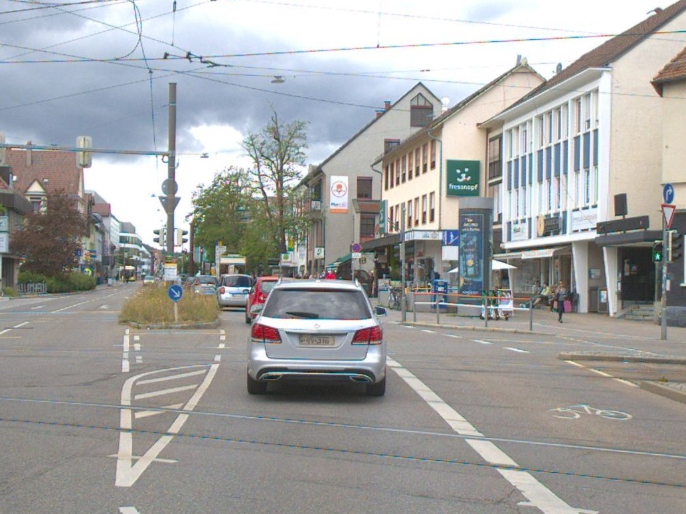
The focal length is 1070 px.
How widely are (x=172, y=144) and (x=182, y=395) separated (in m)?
24.4

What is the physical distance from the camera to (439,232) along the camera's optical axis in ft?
194

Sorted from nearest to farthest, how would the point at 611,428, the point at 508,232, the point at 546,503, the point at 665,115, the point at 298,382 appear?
the point at 546,503 < the point at 611,428 < the point at 298,382 < the point at 665,115 < the point at 508,232

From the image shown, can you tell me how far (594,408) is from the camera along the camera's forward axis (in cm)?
1333

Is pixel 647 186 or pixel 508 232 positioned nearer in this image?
pixel 647 186

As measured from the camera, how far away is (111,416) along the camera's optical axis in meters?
12.3

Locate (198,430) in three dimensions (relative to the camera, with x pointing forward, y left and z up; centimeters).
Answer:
(1127, 152, -174)

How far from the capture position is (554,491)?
818 centimetres

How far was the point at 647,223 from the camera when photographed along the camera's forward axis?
150 feet

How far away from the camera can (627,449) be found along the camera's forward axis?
1012 centimetres

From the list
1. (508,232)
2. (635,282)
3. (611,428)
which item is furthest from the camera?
(508,232)

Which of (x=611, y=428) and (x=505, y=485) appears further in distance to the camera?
(x=611, y=428)

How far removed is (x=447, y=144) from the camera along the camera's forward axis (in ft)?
204

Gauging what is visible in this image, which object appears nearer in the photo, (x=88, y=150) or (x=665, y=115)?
(x=88, y=150)

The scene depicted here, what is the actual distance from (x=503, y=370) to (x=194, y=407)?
6883 millimetres

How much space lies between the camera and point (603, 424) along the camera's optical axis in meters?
12.0

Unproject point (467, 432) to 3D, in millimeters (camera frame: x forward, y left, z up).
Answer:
(11315, -1322, -1771)

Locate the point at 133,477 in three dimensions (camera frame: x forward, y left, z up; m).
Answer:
(8.35, 1.64, -1.65)

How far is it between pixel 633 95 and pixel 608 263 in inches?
272

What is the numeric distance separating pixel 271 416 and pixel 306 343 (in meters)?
1.08

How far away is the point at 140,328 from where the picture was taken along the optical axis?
29.1 m

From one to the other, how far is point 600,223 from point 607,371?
28355mm

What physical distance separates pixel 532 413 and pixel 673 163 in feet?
95.6
